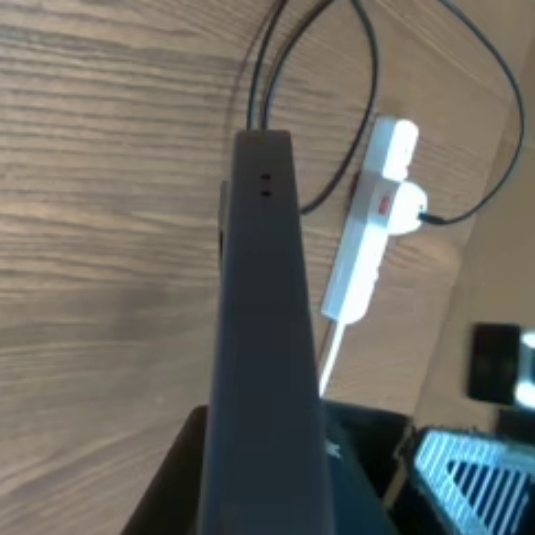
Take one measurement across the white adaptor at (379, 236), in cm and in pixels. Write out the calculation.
Physical size: about 20.5 cm
Opposite edges: (355, 320), (412, 123)
Size in pixels = sqrt((412 - 355)^2 + (320 - 123)^2) = 205 px
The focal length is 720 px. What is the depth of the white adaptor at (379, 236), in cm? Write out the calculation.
Depth = focal length * physical size / size in pixels = 720 * 20.5 / 205 = 72.0 cm
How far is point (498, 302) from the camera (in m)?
1.023
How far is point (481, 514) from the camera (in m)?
0.273
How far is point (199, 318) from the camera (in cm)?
54.9
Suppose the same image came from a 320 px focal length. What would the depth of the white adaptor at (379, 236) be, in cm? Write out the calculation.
Depth = focal length * physical size / size in pixels = 320 * 20.5 / 205 = 32.0 cm
